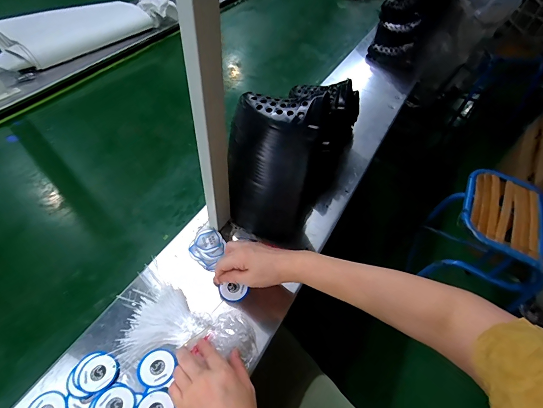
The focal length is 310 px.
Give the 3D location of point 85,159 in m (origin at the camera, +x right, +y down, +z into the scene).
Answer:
(-0.437, -0.104, 0.726)

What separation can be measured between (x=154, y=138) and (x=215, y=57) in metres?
0.454

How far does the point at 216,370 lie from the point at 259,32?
119.5 cm

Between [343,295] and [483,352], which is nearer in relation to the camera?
[483,352]

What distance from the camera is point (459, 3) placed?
51.42 inches

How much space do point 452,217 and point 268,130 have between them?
1014 millimetres

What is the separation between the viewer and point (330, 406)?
552 mm

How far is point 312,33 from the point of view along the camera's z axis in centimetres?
117.0

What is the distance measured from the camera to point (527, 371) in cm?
24.8

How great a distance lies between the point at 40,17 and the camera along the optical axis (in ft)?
2.482

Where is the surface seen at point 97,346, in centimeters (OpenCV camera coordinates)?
(-24.4, 20.0, 43.5)

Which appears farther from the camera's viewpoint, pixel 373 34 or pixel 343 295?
pixel 373 34

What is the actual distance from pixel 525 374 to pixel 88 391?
477 mm

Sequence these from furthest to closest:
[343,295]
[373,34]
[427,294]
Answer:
[373,34]
[343,295]
[427,294]

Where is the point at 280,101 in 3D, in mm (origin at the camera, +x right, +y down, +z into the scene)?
(14, -156, 470)

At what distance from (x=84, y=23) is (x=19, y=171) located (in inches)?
16.68

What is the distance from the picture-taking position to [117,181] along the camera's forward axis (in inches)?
27.48

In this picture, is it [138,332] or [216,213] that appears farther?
[216,213]

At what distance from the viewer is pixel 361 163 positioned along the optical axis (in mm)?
698

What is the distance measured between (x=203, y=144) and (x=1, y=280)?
0.448 metres

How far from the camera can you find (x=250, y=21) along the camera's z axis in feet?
4.043

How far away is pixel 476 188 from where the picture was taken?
0.918 metres

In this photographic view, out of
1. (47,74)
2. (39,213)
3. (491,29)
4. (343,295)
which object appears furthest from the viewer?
(491,29)
